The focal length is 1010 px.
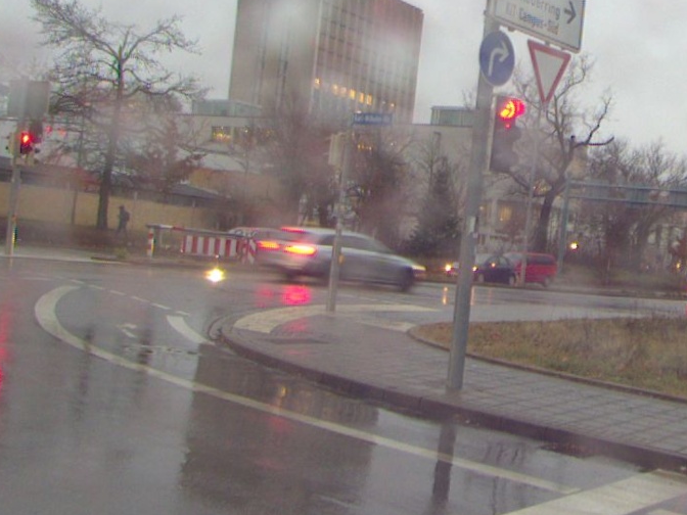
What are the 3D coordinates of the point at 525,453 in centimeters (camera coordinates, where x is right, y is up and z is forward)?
(155, -159, 839)

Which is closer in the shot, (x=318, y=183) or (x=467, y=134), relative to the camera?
(x=467, y=134)

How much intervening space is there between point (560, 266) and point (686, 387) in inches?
2418

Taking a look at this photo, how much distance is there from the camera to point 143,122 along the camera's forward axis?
56.5 m

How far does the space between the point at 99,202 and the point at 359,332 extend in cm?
5495

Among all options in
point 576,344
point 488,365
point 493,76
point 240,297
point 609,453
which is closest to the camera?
point 609,453

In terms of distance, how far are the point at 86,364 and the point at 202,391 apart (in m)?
1.63

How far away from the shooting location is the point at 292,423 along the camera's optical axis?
8.92 meters

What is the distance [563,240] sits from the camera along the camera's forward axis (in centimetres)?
7199

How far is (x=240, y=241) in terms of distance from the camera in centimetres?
3238

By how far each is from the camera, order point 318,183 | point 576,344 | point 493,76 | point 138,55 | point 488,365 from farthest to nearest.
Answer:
point 318,183 → point 138,55 → point 576,344 → point 488,365 → point 493,76

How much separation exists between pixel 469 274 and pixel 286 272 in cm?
2029

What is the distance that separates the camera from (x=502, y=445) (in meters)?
8.75

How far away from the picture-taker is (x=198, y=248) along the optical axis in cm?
3159

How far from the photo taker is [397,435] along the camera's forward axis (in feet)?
28.6

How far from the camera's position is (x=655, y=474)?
26.6 ft

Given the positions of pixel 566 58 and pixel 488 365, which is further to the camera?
pixel 488 365

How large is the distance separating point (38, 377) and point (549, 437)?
4720 millimetres

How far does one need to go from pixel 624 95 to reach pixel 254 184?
6935cm

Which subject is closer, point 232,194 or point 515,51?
point 515,51

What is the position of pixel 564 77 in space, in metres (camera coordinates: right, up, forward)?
(2.57, 2.02, 11.47)

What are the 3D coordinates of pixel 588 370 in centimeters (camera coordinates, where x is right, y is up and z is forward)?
(316, -140, 1268)

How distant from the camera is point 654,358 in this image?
13641 mm
